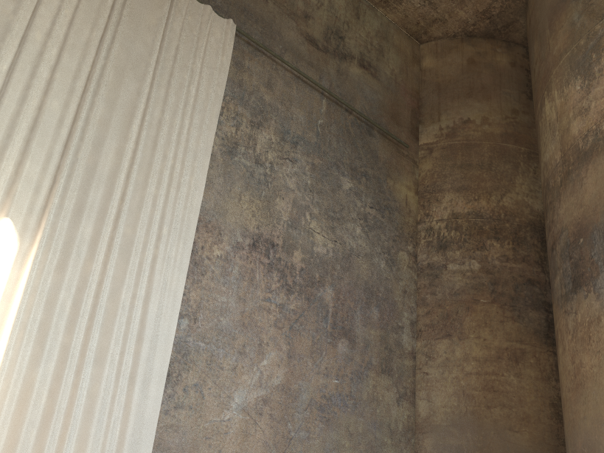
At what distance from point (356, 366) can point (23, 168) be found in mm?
4756

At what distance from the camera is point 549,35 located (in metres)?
10.4

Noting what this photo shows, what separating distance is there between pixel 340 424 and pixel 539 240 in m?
4.69

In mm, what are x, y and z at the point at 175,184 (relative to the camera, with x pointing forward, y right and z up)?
(7681, -1471, 485)

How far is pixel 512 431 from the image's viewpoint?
8601mm

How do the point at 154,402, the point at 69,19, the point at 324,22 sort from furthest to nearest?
1. the point at 324,22
2. the point at 69,19
3. the point at 154,402

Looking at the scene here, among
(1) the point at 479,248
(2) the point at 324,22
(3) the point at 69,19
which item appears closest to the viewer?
(3) the point at 69,19

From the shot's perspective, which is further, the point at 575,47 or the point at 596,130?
the point at 575,47

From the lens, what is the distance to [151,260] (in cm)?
710

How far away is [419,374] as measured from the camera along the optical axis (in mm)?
9310

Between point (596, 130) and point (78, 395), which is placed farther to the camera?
point (596, 130)

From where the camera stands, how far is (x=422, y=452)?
8659 mm

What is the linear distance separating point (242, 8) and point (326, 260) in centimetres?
397

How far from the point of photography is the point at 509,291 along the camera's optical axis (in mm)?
9791

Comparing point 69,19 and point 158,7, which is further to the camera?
point 158,7

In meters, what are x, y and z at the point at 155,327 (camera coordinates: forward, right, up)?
(6.75, -1.54, -1.06)

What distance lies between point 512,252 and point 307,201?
347cm

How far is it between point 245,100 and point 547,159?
4517 millimetres

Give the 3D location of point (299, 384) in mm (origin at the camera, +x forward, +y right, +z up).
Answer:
(7895, -28, -1952)

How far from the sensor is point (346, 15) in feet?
38.6

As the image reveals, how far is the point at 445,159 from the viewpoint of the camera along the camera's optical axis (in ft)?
37.1

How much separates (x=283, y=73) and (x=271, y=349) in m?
4.36

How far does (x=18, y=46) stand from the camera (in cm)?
711
